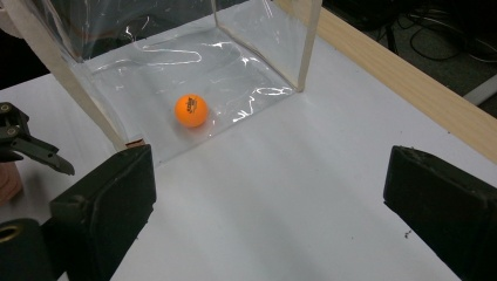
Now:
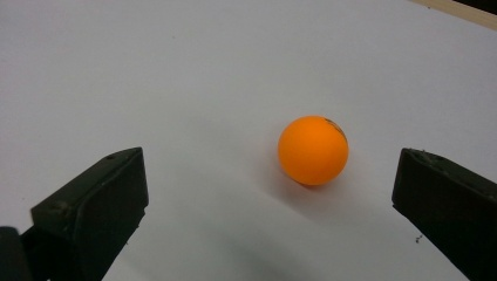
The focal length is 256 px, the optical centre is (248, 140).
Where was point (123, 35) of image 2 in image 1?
[309, 221]
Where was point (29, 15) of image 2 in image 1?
[237, 174]
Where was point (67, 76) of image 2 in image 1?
[264, 261]
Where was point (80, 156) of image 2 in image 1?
out of view
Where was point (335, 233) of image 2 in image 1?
out of view
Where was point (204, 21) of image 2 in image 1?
[381, 221]
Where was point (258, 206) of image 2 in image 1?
out of view
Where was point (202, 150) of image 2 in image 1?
out of view
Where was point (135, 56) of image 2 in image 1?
[318, 253]
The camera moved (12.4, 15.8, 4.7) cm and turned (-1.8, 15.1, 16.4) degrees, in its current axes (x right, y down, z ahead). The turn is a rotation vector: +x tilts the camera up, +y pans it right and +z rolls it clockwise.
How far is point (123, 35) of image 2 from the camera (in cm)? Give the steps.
In image 1: (309, 221)
Lens distortion: small
Without the rotation = (309, 221) rotated by (1.8, -15.1, -16.4) degrees = (259, 199)
Disparity in y = 199 − 35 = 164 px
Pixels from centre = 199 − 140 = 59 px
Depth = (focal length × move down − pixels from centre × move ahead) ÷ disparity = (256 × 15.8 − 59 × 4.7) ÷ 164 = (4044.8 − 277.3) ÷ 164 = 3767.5 ÷ 164 = 23.0 cm
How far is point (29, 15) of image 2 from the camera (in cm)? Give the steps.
In image 1: (237, 174)
Lens distortion: small
Without the rotation = (237, 174) rotated by (1.8, -15.1, -16.4) degrees = (178, 179)
Disparity in y = 179 − 15 = 164 px
Pixels from centre = 179 − 140 = 39 px
Depth = (focal length × move down − pixels from centre × move ahead) ÷ disparity = (256 × 15.8 − 39 × 4.7) ÷ 164 = (4044.8 − 183.3) ÷ 164 = 3861.5 ÷ 164 = 23.5 cm
